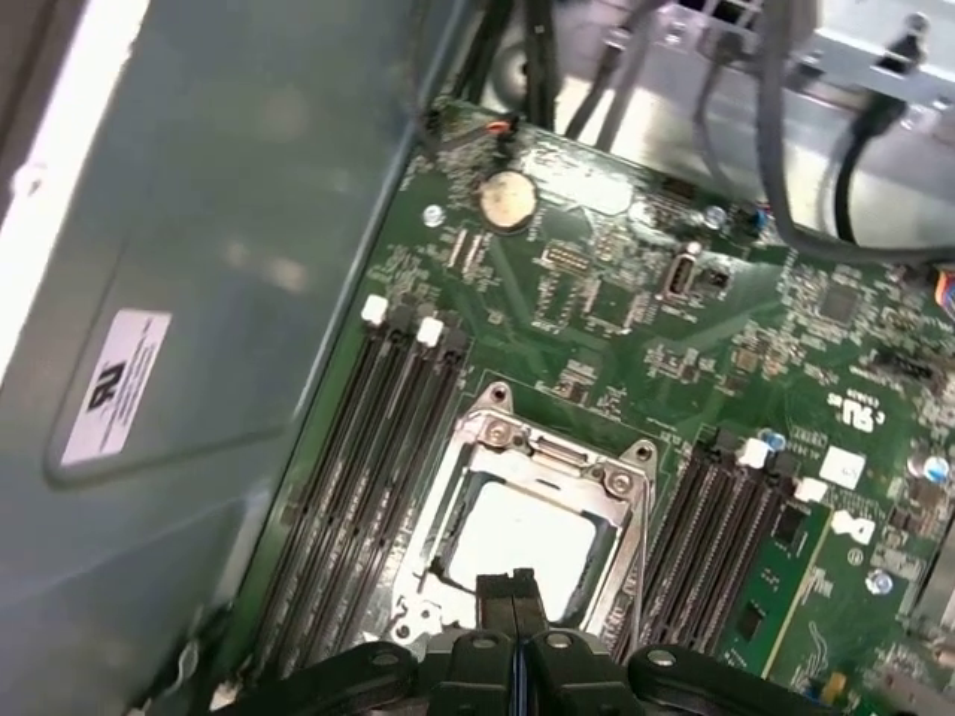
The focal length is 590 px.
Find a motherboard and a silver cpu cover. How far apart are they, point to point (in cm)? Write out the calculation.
Motherboard: at (591, 384), depth: about 21.3 cm
Silver cpu cover: at (523, 495), depth: about 20.6 cm
Difference in the image plane: about 4.6 cm
Depth difference = 21.3 - 20.6 = 0.7 cm
Distance = sqrt(difference in the image plane^2 + depth difference^2) = sqrt(4.6^2 + 0.7^2) = 4.7 cm
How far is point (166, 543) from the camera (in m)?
0.157
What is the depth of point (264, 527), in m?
0.222
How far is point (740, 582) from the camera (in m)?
0.203
